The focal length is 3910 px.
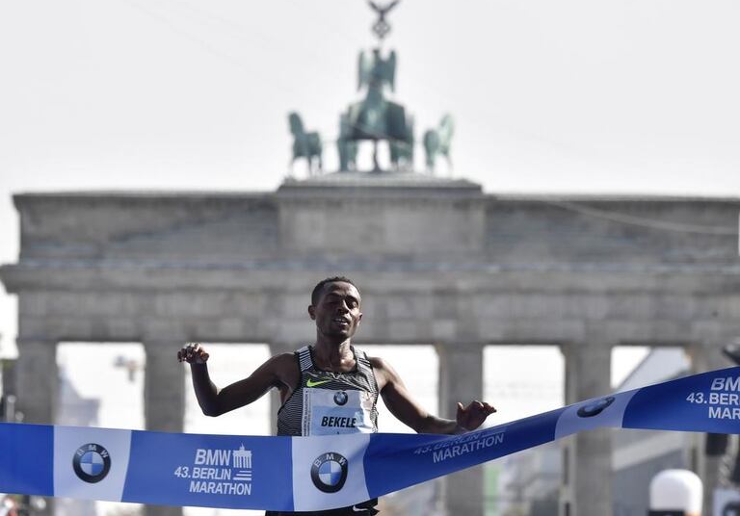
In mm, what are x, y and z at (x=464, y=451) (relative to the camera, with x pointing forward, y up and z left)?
(15503, -766, -376)

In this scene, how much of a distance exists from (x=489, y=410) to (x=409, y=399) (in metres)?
0.51

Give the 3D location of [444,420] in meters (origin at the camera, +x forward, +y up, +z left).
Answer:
(15.77, -0.65, -0.30)

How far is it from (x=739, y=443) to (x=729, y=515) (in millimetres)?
15043

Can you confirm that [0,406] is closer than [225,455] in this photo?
No

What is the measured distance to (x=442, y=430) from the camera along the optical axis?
15556 millimetres

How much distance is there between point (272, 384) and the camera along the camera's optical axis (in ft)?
50.2

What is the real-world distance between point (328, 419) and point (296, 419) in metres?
0.14

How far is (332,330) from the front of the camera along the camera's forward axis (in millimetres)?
15070

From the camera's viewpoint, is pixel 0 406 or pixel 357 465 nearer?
pixel 357 465

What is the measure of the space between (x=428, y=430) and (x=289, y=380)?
0.68 metres

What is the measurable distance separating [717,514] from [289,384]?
3167 cm

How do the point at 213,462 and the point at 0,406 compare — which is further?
the point at 0,406

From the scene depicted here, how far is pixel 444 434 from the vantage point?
15556 mm

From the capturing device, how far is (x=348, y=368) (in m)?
15.3

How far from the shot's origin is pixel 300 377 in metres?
15.2

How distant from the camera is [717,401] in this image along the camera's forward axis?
15.4m

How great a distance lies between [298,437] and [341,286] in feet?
2.18

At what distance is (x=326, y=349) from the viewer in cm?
1523

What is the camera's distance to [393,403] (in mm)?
15503

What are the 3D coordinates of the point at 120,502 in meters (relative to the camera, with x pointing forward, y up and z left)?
(15.54, -0.97, 0.99)
